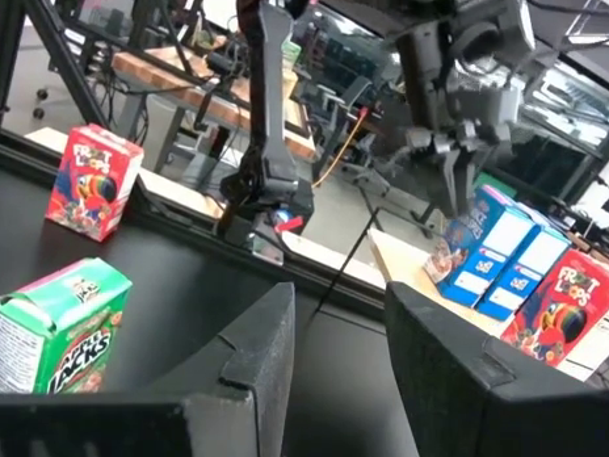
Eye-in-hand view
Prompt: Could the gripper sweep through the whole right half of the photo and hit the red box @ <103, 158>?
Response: no

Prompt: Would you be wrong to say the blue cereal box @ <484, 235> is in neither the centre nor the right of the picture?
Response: yes

